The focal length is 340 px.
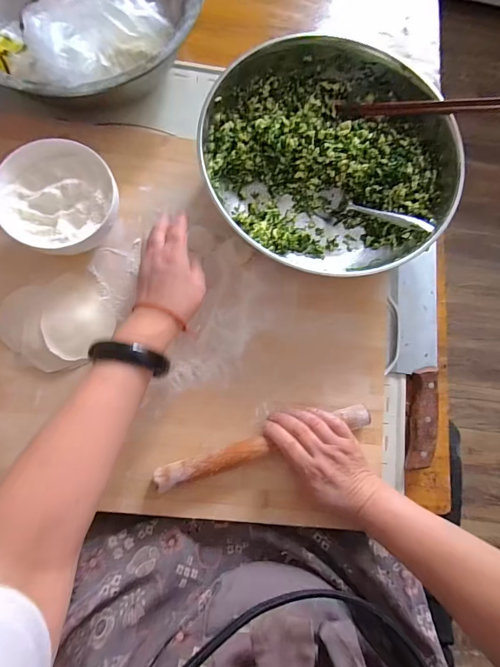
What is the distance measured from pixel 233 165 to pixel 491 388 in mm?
1081

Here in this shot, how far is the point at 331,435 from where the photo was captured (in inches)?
14.72

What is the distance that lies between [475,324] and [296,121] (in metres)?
0.915

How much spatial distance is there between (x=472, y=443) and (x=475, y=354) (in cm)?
27.0

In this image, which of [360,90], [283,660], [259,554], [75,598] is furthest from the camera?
[360,90]

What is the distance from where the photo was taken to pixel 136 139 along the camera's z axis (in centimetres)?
47.1

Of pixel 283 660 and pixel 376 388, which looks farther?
pixel 376 388

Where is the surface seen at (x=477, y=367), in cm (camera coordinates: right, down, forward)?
(71.4, 10.8, 106.4)

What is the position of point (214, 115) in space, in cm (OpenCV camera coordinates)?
(-4.3, -26.6, 41.4)

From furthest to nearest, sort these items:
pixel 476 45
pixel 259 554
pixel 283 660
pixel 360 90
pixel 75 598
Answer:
pixel 476 45 → pixel 360 90 → pixel 259 554 → pixel 75 598 → pixel 283 660

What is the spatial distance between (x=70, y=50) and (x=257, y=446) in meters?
0.496

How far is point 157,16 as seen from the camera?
41.7 centimetres

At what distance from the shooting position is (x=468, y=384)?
1.079m

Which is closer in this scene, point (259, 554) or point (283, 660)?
point (283, 660)

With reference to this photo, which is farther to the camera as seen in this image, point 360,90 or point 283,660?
point 360,90

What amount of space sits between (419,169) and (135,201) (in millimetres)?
368

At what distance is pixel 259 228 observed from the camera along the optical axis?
1.369 ft

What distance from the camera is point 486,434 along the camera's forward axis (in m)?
1.066

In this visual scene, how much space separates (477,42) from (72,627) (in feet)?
6.721

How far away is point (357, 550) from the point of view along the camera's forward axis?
407 mm

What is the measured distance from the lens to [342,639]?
27.9 cm

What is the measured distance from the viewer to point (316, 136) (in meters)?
0.436

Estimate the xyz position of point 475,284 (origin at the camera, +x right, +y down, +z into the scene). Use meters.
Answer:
(0.674, -0.145, 1.013)
